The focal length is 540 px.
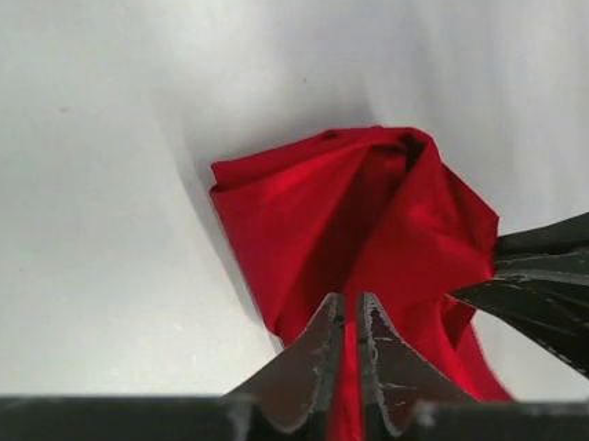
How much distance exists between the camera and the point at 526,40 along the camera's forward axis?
10.62 inches

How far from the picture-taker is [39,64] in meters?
0.184

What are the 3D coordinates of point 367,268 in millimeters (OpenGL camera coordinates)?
(29, -18, -213)

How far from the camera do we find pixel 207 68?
0.207 meters

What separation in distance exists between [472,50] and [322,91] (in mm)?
85

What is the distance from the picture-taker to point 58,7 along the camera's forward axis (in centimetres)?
18.4

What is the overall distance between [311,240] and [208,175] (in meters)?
0.047

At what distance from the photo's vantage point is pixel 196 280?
222mm

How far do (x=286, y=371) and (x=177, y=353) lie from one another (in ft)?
0.467

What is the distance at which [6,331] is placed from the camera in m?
0.196

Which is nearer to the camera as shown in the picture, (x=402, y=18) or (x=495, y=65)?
(x=402, y=18)

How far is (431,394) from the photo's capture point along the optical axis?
79 millimetres

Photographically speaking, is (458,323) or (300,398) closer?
(300,398)

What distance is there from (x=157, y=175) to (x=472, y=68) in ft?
0.518

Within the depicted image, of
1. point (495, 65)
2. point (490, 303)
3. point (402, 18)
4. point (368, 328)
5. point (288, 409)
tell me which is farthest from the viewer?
point (495, 65)

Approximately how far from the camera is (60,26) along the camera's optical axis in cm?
18.5

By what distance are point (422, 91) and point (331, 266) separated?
9.3 cm

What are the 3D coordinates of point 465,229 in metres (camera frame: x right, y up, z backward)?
(0.063, -0.003, -0.194)

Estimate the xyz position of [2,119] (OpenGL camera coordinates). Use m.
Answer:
(-0.092, 0.032, -0.183)

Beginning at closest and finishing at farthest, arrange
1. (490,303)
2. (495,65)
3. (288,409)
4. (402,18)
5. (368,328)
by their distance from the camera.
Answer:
(288,409) < (368,328) < (490,303) < (402,18) < (495,65)

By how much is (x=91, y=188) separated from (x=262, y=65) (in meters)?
0.079

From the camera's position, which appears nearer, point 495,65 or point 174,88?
point 174,88

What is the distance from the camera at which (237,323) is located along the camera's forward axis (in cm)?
23.3
